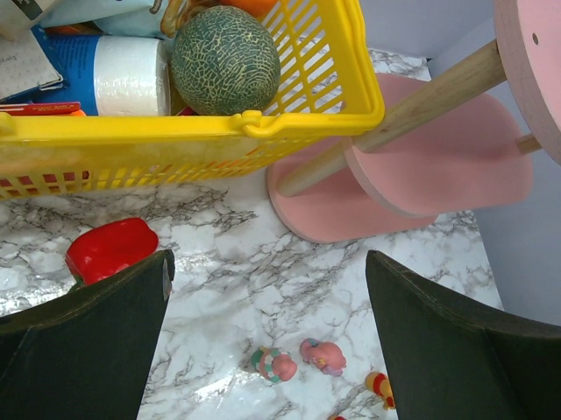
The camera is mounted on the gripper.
- From the viewpoint of this shot, is the spot at pixel (467,196) under 8 in away? Return a boolean.
- False
- Going by depth from the camera, is the spot at pixel (41,293) the nearer one relative to the spot at pixel (544,234)? Return a boolean.
- True
- Between the spot at pixel (328,369) and the spot at pixel (465,343), which is nearer the lens? Reply in plain English.
- The spot at pixel (465,343) is the nearer one.
- I'd like the distance from the camera to the spot at pixel (299,394). Reply in plain English.
- Close to 18.6 in.
